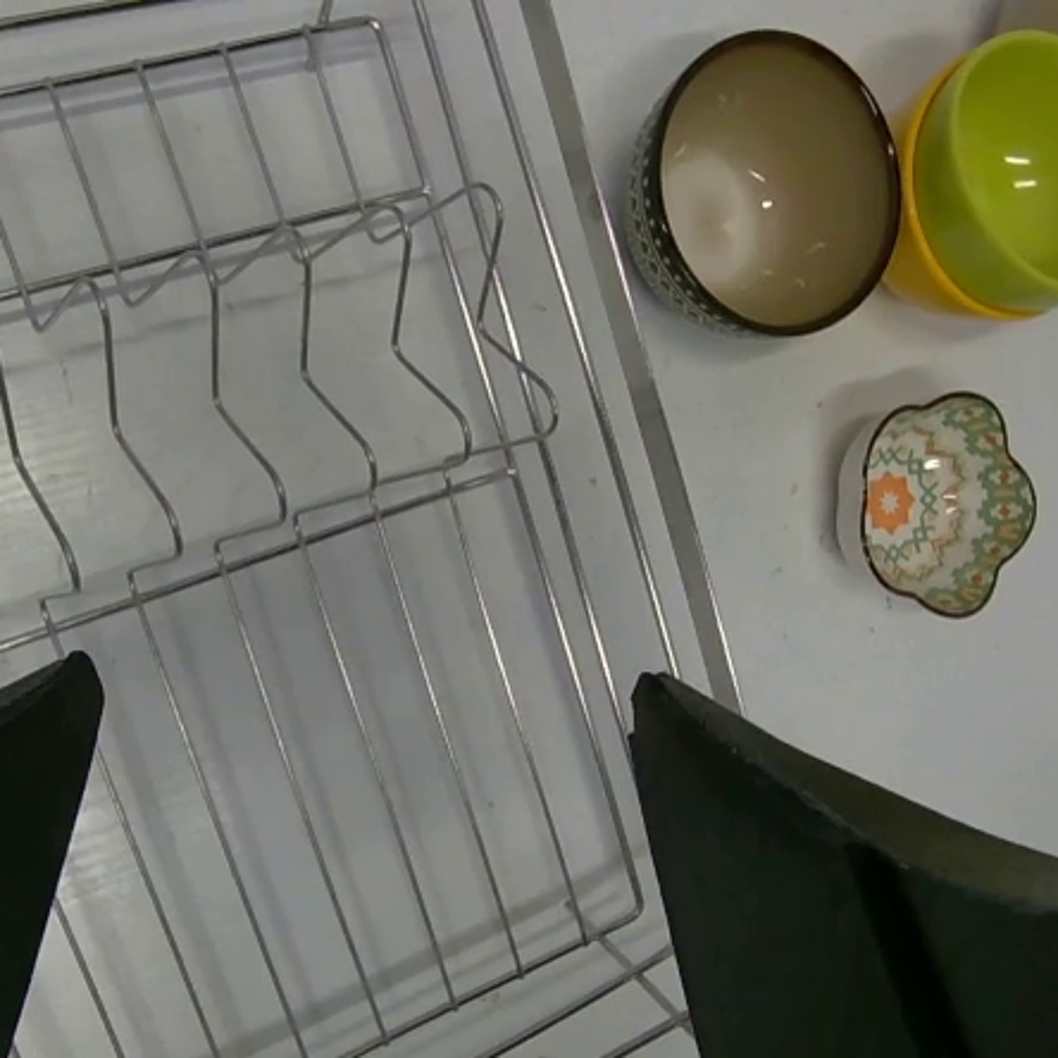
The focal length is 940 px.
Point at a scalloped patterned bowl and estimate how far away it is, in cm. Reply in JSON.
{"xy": [935, 494], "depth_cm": 44.2}
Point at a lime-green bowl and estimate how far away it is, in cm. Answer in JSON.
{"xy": [1040, 165], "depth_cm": 40.1}
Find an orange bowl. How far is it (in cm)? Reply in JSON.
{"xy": [913, 272], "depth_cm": 38.8}
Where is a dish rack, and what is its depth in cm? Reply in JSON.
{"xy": [177, 351], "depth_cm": 34.4}
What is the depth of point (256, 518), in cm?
35.6
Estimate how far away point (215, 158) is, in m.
0.344
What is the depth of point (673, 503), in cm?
41.1
